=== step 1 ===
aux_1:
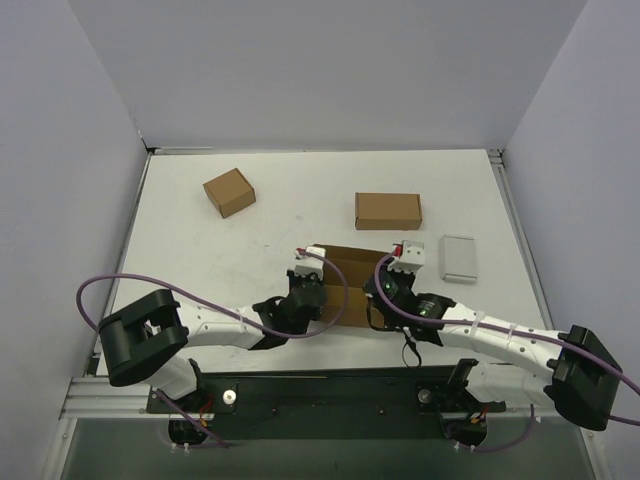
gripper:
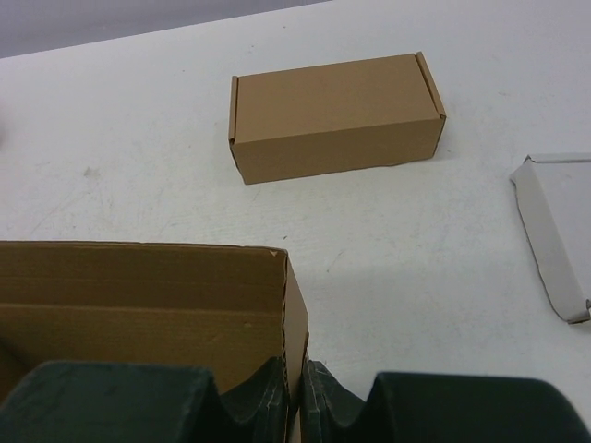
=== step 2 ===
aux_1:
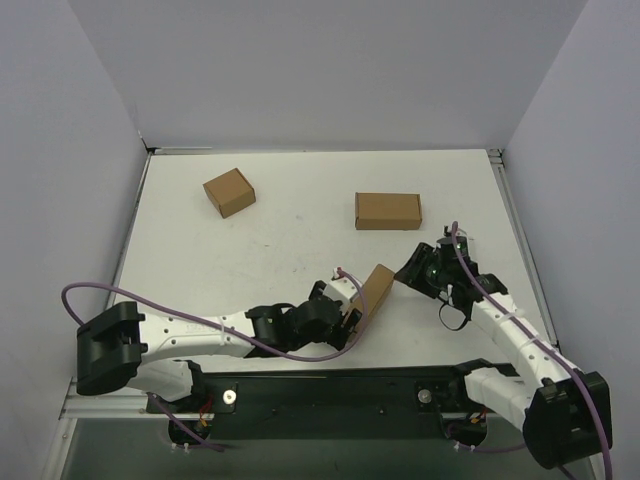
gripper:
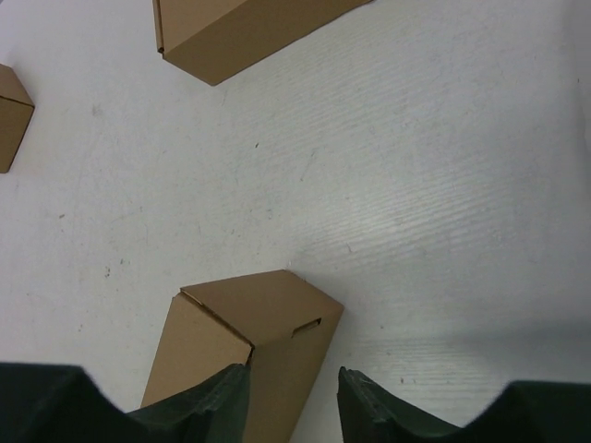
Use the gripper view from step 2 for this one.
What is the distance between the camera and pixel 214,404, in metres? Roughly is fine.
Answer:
0.09 m
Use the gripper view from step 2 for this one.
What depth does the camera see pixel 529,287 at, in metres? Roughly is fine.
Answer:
0.17 m
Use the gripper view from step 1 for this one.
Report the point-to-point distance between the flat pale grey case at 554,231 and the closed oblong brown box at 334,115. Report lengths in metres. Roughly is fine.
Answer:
0.18 m
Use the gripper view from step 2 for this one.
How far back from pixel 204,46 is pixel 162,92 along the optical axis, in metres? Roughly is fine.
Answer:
0.08 m
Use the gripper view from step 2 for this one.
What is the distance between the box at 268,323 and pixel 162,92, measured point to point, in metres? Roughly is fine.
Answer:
0.25 m
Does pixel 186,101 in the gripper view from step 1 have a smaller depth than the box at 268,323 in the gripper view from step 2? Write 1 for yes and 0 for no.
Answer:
0
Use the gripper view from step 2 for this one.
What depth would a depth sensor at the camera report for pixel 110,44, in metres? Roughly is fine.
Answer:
0.37 m
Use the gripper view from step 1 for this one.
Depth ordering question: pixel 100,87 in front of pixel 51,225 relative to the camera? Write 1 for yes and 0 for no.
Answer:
0
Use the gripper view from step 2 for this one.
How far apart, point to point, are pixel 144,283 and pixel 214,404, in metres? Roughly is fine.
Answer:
0.27 m
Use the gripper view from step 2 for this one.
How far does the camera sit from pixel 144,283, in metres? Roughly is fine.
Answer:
0.33 m
